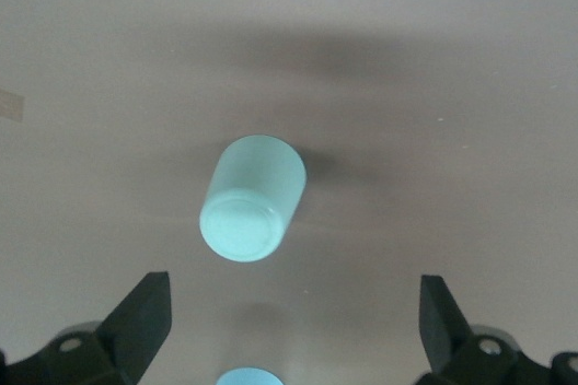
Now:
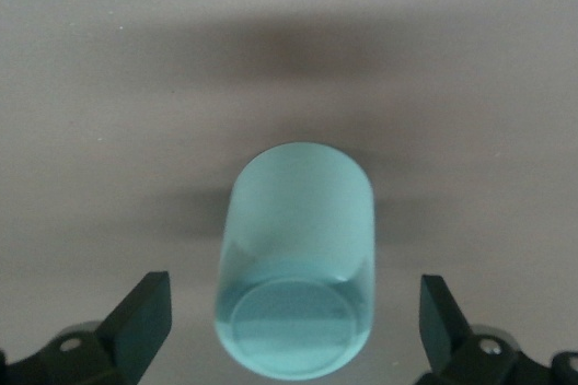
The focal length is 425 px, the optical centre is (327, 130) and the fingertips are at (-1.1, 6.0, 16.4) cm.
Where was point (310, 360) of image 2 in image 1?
[245, 249]
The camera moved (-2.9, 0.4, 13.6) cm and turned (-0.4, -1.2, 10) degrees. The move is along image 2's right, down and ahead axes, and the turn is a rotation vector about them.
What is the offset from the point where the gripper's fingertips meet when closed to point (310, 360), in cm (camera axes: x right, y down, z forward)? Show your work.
Match in image 1: (245, 249)
Lens distortion: small
Without the rotation = (245, 249) rotated by (0.4, 1.2, -10) degrees = (276, 257)
Shift in y = 257 - 360 = -103 px
Pixels from centre = 257 - 130 = 127 px
Depth = (focal length * move down - pixels from centre * move ahead) / shift = (425 * 0.4 - 127 * 13.6) / (-103) = (170 - 1727.2) / (-103) = -1557.2 / (-103) = 15.1 cm
Right of the camera = (x - centre x) * depth / focal length = (310 - 327) * 15.1 / 425 = -0.6 cm
Down from the camera = (y - centre y) * depth / focal length = (360 - 130) * 15.1 / 425 = 8.2 cm
Offset = (right, down, depth) - fingertips = (-0.6, 8.2, 15.1) - (-1.1, 6.0, 16.4) = (0.5, 2.2, -1.3) cm
Between the fingers? no
